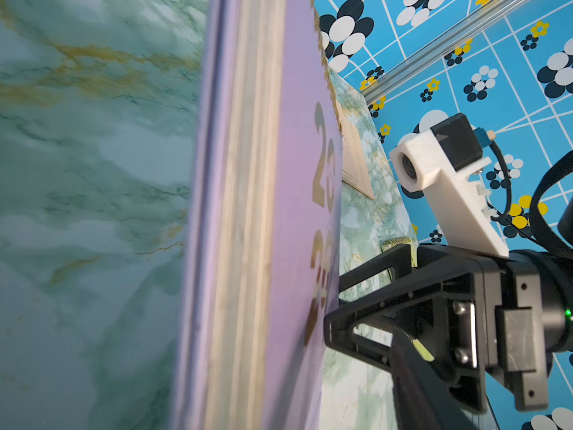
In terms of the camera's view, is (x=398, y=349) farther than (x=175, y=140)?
No

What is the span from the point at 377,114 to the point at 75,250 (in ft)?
2.502

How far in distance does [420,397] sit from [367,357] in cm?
2.1

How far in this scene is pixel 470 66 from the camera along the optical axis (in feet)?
1.816

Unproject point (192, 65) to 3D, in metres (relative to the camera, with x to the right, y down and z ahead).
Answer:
(-0.078, -0.120, 0.222)

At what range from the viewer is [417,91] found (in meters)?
0.640

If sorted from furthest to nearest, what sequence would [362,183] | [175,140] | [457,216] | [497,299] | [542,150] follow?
[542,150]
[362,183]
[175,140]
[457,216]
[497,299]

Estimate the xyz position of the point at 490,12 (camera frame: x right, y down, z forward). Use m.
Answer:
(0.484, -0.452, 0.501)

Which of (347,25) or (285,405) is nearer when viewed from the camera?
(285,405)

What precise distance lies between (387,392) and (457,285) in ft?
0.264

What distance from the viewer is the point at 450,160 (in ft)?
0.446

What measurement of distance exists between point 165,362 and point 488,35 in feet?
2.730

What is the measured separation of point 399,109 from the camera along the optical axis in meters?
0.676

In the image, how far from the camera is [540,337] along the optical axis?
104mm

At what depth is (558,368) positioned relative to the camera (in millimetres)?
489

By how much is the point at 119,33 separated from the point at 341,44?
0.476m

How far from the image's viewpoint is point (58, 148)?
13.9 centimetres

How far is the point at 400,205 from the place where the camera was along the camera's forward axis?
58.3 centimetres

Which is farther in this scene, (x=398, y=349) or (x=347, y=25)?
(x=347, y=25)

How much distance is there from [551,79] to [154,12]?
747 mm

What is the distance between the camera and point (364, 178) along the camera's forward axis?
44.3cm

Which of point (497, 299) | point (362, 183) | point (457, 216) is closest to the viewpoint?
point (497, 299)

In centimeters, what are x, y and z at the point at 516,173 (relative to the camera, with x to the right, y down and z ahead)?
(54.7, -9.1, 51.1)
